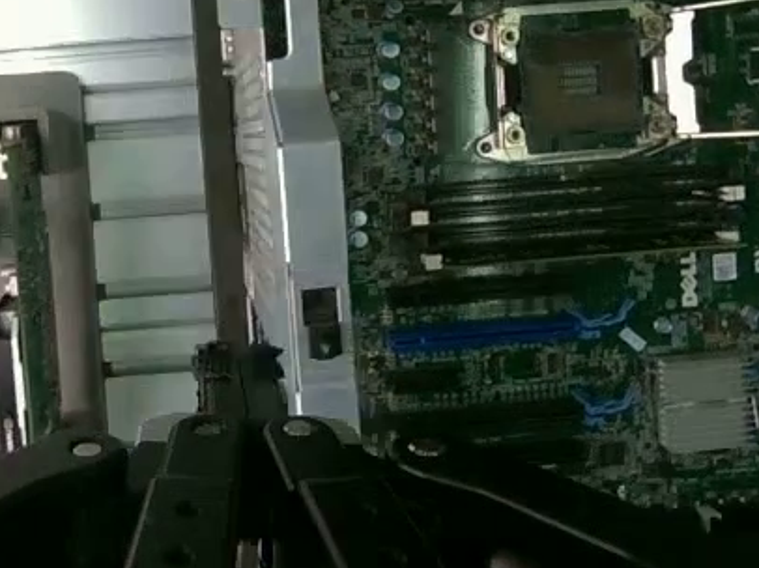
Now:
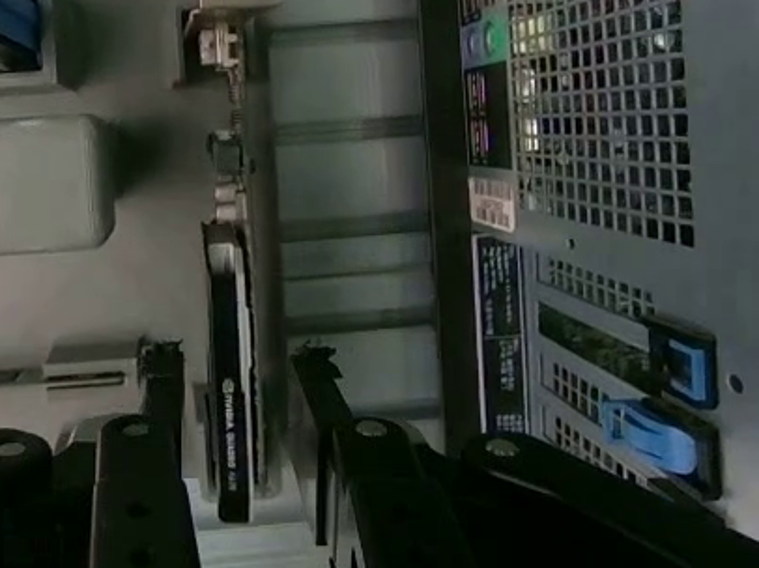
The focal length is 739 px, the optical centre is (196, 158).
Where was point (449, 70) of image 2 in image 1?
[224, 162]
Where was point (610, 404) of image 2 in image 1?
hidden
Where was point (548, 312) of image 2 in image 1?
hidden
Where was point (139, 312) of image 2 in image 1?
out of view
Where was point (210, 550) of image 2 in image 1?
hidden
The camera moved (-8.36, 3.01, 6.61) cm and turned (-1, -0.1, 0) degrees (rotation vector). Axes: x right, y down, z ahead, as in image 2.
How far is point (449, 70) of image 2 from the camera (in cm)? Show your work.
Same point in image 1: (224, 162)
Lens distortion: small
Without the rotation = (224, 162) rotated by (1, 0.1, 0) degrees = (225, 149)
Shift in x = 225 - 449 = -224 px
Pixels from centre = 225 - 196 = 29 px
Depth = (focal length * move right - pixels from centre * move ahead) / shift = (739 * (-8.36) - 29 * 6.61) / (-224) = (-6178.04 - 191.69) / (-224) = -6369.73 / (-224) = 28.4 cm
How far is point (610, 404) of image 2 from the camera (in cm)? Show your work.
Same point in image 1: hidden, so can't triangulate
Depth by eye ~ 18.7 cm
